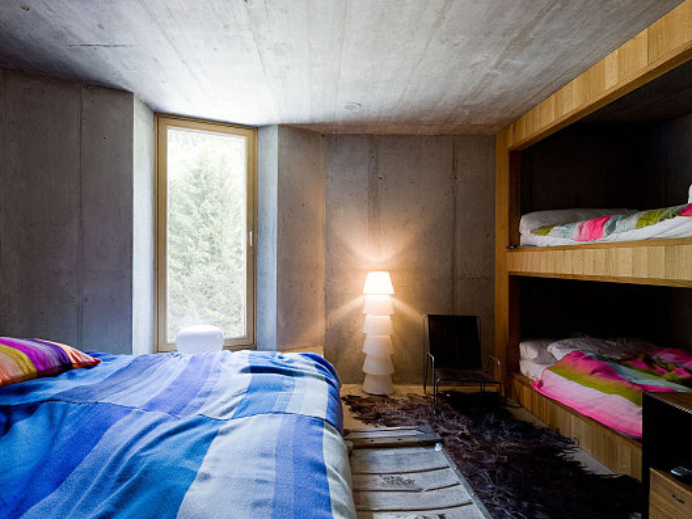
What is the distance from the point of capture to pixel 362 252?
4293 millimetres

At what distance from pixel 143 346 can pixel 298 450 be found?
2739 mm

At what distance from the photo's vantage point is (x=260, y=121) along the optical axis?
155 inches

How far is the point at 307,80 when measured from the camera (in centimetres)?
305

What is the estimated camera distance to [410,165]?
432 cm

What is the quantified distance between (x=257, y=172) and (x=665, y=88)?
3.56 m

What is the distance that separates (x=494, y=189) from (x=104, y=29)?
11.7 ft

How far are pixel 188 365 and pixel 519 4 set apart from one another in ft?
8.42

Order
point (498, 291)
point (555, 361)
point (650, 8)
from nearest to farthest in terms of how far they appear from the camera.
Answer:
point (650, 8) < point (555, 361) < point (498, 291)

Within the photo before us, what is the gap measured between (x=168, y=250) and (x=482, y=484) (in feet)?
10.3

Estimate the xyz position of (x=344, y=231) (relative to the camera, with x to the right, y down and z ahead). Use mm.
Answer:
(-18, -295, 4277)

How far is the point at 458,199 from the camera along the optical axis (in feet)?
14.1

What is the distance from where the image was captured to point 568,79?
293 cm

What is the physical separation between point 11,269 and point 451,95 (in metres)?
3.51

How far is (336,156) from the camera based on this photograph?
4.30 metres

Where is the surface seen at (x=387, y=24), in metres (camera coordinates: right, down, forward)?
(0.23, -1.33, 2.30)

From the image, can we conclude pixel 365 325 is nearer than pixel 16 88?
No

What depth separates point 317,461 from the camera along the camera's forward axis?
4.17 feet

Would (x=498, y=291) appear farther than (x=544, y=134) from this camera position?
Yes

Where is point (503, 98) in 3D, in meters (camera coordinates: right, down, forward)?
(1.30, -1.32, 3.32)

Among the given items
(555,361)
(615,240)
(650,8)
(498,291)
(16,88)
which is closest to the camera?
(650,8)

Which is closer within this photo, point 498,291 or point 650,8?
point 650,8

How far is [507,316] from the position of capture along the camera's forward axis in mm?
3957
